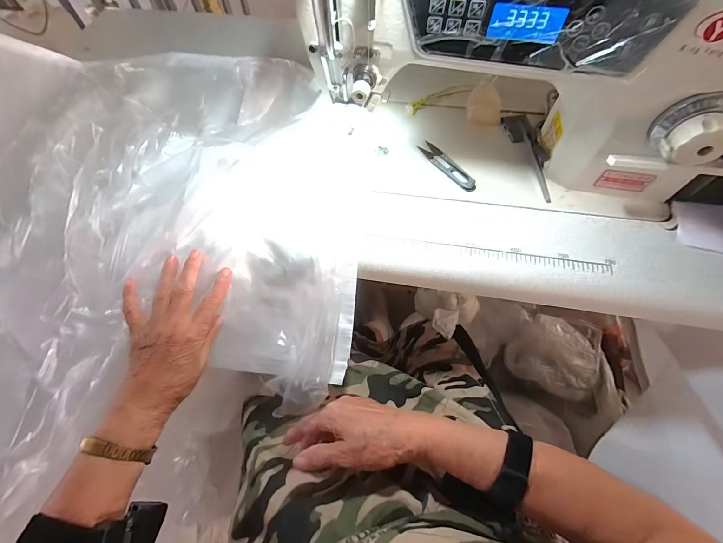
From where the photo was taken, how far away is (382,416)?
31.6cm

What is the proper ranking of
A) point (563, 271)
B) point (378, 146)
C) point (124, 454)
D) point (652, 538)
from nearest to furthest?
point (652, 538), point (124, 454), point (563, 271), point (378, 146)

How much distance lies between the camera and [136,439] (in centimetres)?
30.3

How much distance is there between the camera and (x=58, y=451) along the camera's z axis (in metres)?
0.280

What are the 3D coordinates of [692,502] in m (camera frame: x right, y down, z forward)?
(0.423, 0.296, 0.420)

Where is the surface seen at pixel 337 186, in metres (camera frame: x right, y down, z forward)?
(-0.030, -0.108, 0.415)

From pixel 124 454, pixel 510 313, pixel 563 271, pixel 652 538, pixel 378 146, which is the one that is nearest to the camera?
pixel 652 538

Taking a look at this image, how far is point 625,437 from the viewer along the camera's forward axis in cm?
49.9

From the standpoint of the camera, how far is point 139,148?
39.0 cm

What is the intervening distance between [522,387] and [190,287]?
0.875 meters

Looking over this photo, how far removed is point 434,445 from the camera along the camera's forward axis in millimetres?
296

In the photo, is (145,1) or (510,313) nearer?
(510,313)

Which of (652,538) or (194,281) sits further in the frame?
(194,281)

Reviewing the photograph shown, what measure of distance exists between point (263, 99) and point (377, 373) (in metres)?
0.427

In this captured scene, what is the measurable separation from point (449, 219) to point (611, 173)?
0.186 metres

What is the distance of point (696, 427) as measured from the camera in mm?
451

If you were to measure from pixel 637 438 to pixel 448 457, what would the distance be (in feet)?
1.301

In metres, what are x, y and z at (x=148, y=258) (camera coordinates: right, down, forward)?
(-0.239, -0.014, 0.368)

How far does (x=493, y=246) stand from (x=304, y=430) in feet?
0.944

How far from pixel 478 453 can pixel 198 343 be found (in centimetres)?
29.5

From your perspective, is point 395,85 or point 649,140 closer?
point 649,140

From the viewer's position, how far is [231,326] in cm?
41.5

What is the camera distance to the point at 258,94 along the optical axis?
1.495 ft
